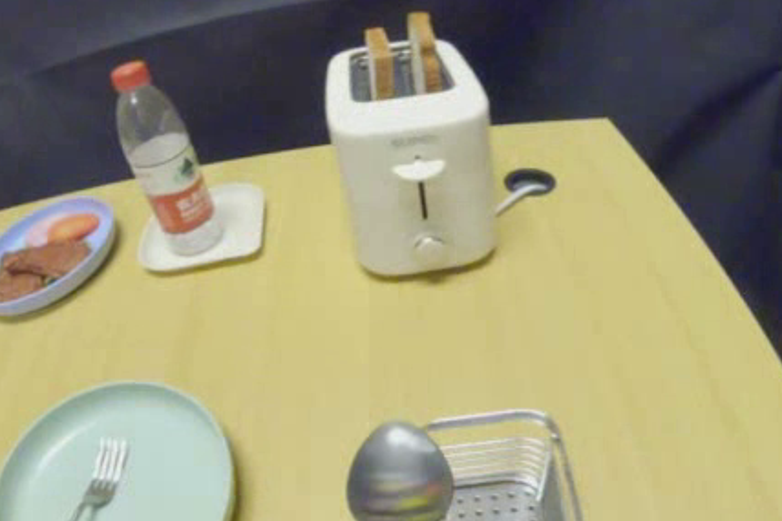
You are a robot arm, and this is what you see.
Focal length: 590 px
* **width of the toaster at pixel (402, 88) in scene (m):** 0.115
* **line length the fork at pixel (110, 445) to the toaster at pixel (402, 88) (m):** 0.404
